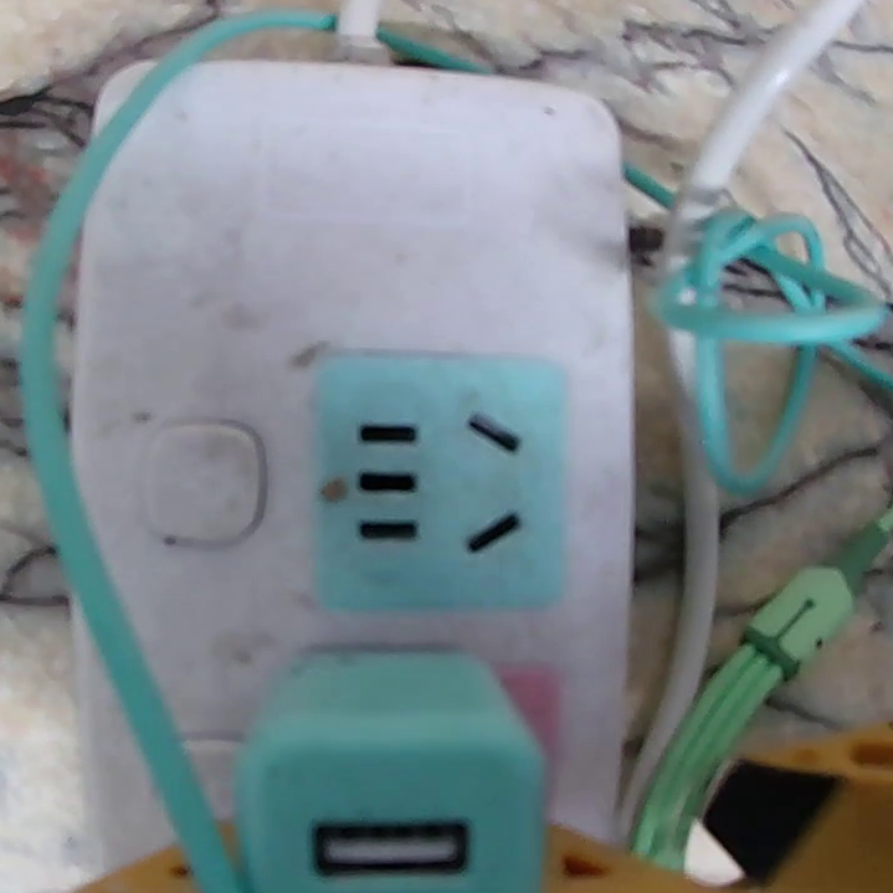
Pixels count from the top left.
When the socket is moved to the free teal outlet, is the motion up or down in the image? down
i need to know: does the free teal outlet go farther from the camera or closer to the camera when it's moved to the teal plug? closer
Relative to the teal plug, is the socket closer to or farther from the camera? farther
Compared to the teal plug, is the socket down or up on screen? up
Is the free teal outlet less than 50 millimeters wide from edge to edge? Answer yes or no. yes
